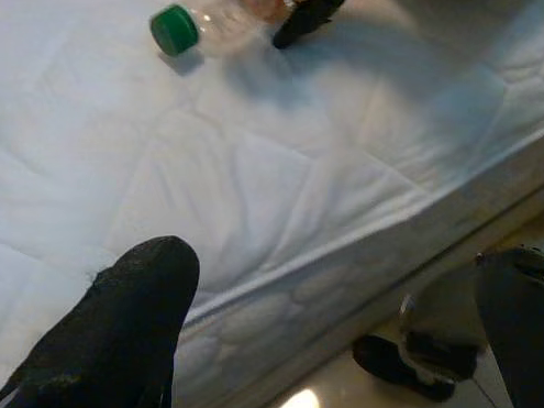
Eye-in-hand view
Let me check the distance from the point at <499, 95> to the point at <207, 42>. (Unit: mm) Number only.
227

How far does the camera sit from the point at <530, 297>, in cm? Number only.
7.8

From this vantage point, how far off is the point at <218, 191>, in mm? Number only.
300

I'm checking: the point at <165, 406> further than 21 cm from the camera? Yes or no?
No.

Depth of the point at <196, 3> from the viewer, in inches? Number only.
13.4

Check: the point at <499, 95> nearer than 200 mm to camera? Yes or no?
No.

